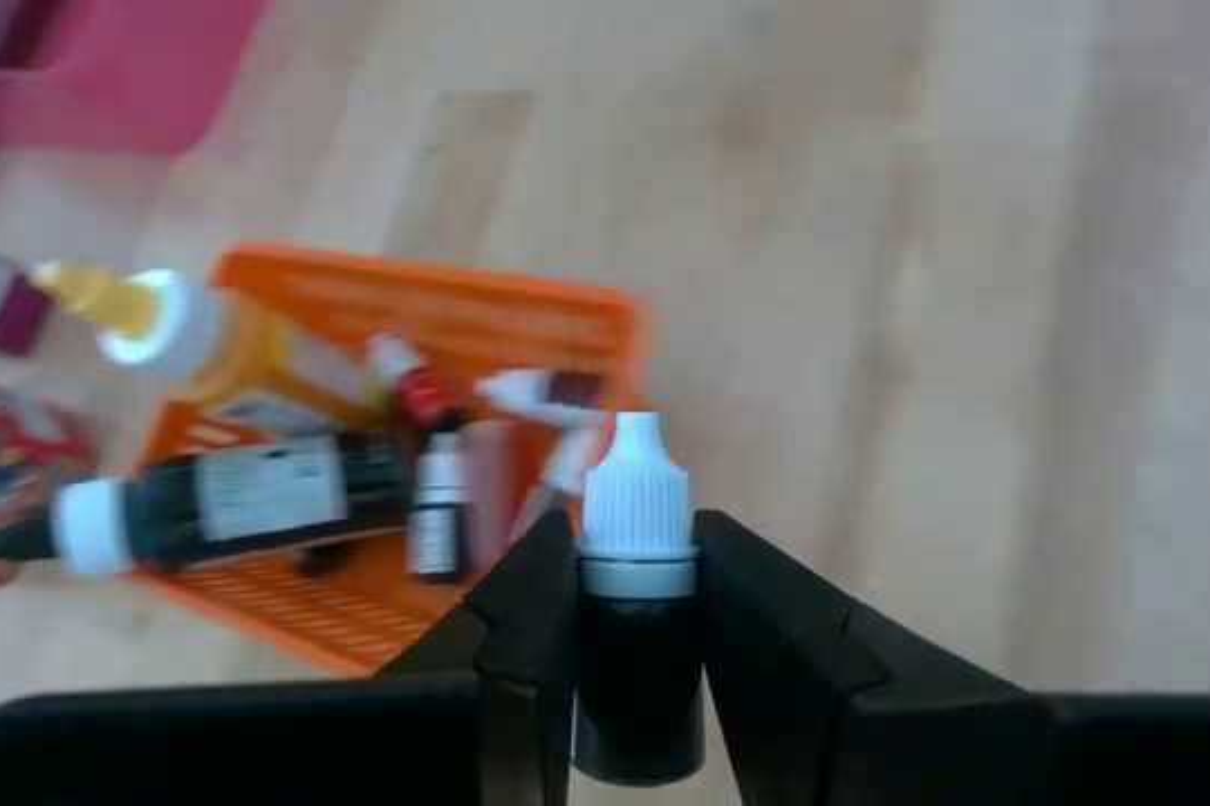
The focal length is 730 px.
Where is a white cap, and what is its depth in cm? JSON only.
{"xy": [635, 498], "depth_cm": 9.3}
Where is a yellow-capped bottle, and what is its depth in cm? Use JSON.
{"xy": [182, 336], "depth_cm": 18.4}
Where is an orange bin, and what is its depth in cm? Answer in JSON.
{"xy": [516, 314], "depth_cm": 20.8}
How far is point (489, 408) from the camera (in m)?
0.250
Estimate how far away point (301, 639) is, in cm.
18.9
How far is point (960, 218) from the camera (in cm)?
21.8
